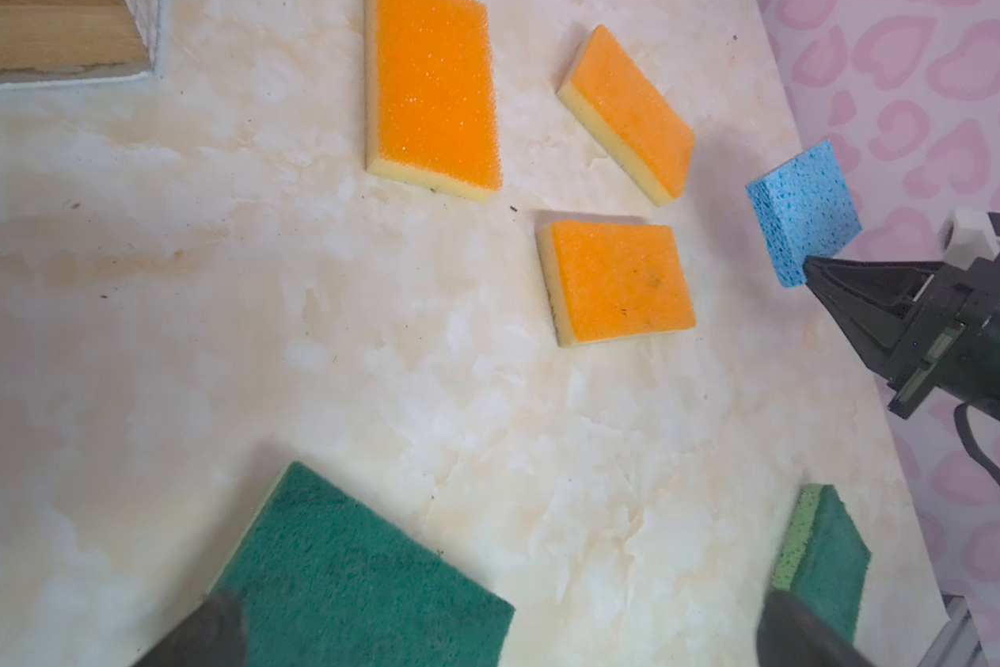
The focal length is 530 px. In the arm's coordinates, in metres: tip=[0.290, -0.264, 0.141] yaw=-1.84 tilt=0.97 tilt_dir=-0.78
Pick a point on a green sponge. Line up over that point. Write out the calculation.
Green sponge: at (376, 636)
Going straight down, the gripper lands at: (292, 572)
Error right in the image ≈ 0.032 m
Error up in the image ≈ -0.022 m
Image right, in the arm's axes = (cos(yaw), sin(yaw)) = (cos(-1.84), sin(-1.84)) = (-0.266, -0.964)
Image up, in the arm's axes = (-sin(yaw), cos(yaw)) = (0.964, -0.266)
Move = error right * image right + error up * image up = 0.032 * (-0.266, -0.964) + (-0.022) * (0.964, -0.266) = (-0.030, -0.025) m
Target = tip + move = (0.290, -0.264) + (-0.030, -0.025) = (0.260, -0.289) m
Length of the move = sqrt((-0.030)^2 + (-0.025)^2) = 0.039 m
Already lined up (within 0.02 m)? 0.039 >= 0.02, so no
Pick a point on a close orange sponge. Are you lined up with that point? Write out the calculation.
Close orange sponge: at (608, 94)
Going straight down, the gripper lands at: (292, 572)
Error right in the image ≈ 0.185 m
Error up in the image ≈ 0.277 m
Image right, in the arm's axes = (cos(yaw), sin(yaw)) = (cos(-1.84), sin(-1.84)) = (-0.266, -0.964)
Image up, in the arm's axes = (-sin(yaw), cos(yaw)) = (0.964, -0.266)
Move = error right * image right + error up * image up = 0.185 * (-0.266, -0.964) + 0.277 * (0.964, -0.266) = (0.218, -0.252) m
Target = tip + move = (0.290, -0.264) + (0.218, -0.252) = (0.508, -0.516) m
Length of the move = sqrt(0.218^2 + (-0.252)^2) = 0.333 m
Lined up (within 0.02 m)? 0.333 >= 0.02, so no
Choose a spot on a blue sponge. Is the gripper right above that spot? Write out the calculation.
Blue sponge: at (804, 203)
Going straight down, the gripper lands at: (292, 572)
Error right in the image ≈ 0.329 m
Error up in the image ≈ 0.217 m
Image right, in the arm's axes = (cos(yaw), sin(yaw)) = (cos(-1.84), sin(-1.84)) = (-0.266, -0.964)
Image up, in the arm's axes = (-sin(yaw), cos(yaw)) = (0.964, -0.266)
Move = error right * image right + error up * image up = 0.329 * (-0.266, -0.964) + 0.217 * (0.964, -0.266) = (0.122, -0.375) m
Target = tip + move = (0.290, -0.264) + (0.122, -0.375) = (0.412, -0.639) m
Length of the move = sqrt(0.122^2 + (-0.375)^2) = 0.394 m
Lined up (within 0.02 m)? 0.394 >= 0.02, so no
